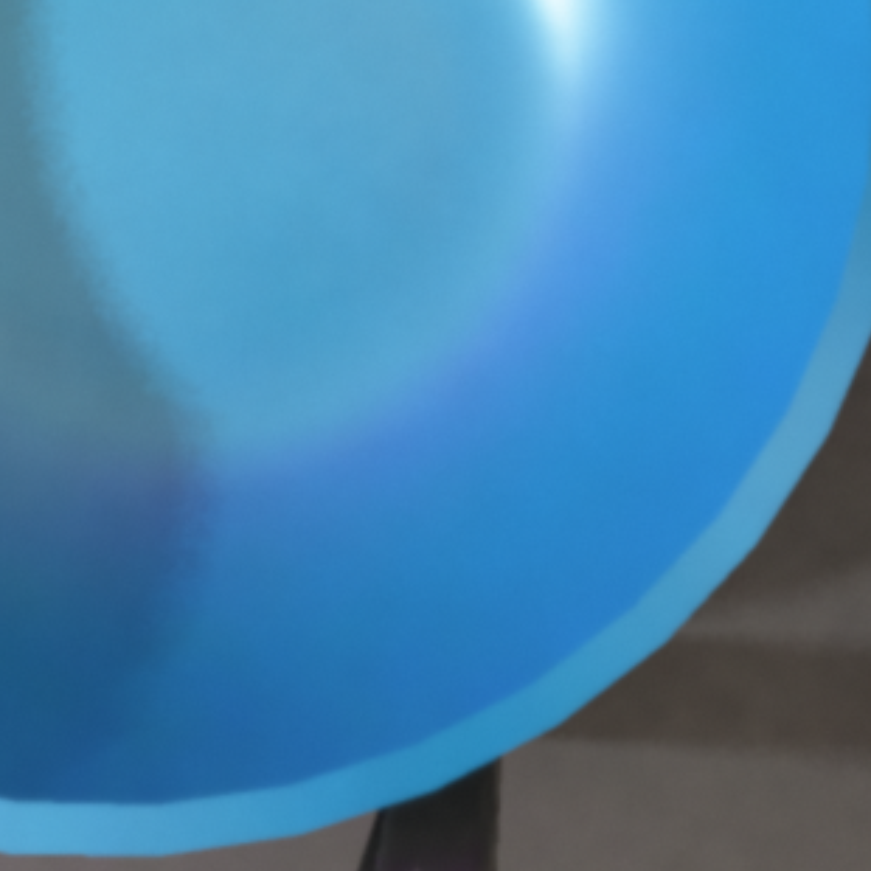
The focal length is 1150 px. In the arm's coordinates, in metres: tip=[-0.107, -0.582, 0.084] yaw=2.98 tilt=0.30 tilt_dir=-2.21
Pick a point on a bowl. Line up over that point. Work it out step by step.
Bowl: pixel (273, 147)
Going straight down, the gripper lands at: (708, 671)
Error right in the picture ≈ -0.037 m
Error up in the picture ≈ 0.046 m
Picture right, in the arm's axes = (cos(yaw), sin(yaw)) = (cos(2.98), sin(2.98)) = (-0.987, 0.161)
Picture up, in the arm's axes = (-sin(yaw), cos(yaw)) = (-0.161, -0.987)
Move = error right × picture right + error up × picture up = -0.037 × (-0.987, 0.161) + 0.046 × (-0.161, -0.987) = (0.029, -0.051) m
Target = tip + move = (-0.107, -0.582) + (0.029, -0.051) = (-0.078, -0.633) m
Distance to move = √(0.029² + (-0.051)²) = 0.059 m
Lined up before the move (within 0.02 m)? 0.059 ≥ 0.02, so no
